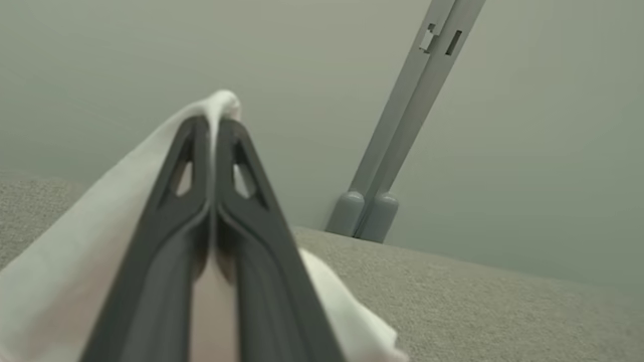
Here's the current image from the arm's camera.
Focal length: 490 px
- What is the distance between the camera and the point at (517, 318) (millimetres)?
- 380 mm
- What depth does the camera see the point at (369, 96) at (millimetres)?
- 646 mm
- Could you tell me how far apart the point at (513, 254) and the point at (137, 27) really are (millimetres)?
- 634 mm
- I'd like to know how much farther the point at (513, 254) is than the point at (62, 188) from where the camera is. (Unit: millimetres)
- 524 mm
